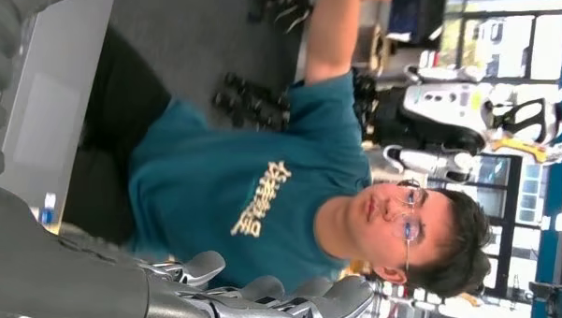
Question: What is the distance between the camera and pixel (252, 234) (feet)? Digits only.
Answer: 2.5

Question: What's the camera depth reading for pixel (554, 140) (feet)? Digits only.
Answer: 5.7

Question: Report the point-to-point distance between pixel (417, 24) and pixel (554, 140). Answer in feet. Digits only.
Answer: 4.1

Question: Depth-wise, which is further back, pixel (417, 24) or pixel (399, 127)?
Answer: pixel (417, 24)

